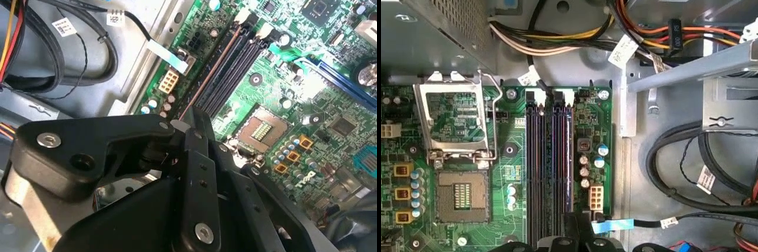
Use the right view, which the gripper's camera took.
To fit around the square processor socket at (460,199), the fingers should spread 3.9cm.
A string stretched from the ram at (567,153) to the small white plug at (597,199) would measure 4.3cm.
